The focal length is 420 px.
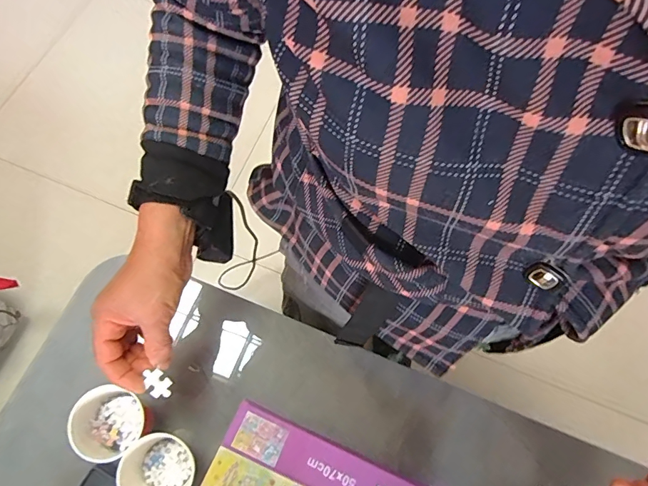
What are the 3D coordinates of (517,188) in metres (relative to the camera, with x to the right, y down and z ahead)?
(0.089, -0.025, 0.201)

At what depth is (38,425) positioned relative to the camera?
0.466 metres

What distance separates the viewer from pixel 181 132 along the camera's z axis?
355 millimetres

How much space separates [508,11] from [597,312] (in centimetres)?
21.9

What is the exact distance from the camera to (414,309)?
14.52 inches

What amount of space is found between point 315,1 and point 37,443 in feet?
1.775

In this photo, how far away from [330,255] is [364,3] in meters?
0.257

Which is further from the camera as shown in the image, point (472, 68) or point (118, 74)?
point (118, 74)

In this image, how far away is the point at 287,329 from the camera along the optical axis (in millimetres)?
563

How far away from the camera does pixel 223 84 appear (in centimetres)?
36.7

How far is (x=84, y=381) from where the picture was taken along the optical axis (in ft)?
1.601

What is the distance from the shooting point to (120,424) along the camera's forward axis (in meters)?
0.441

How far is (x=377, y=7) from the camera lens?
0.160 metres

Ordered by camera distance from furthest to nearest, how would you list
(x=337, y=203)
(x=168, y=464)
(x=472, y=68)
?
1. (x=168, y=464)
2. (x=337, y=203)
3. (x=472, y=68)

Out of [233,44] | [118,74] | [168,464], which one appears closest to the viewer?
[233,44]

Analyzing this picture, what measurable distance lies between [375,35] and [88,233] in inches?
52.09

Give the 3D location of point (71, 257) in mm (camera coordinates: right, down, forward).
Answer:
(-732, 44, 1204)

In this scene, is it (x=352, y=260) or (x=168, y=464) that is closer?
(x=352, y=260)

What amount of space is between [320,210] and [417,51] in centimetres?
16.3

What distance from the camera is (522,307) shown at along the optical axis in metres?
0.270

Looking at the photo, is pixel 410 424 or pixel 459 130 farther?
pixel 410 424

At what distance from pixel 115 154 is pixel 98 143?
0.238ft

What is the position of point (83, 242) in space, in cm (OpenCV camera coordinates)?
(-72.1, -0.1, 124.4)
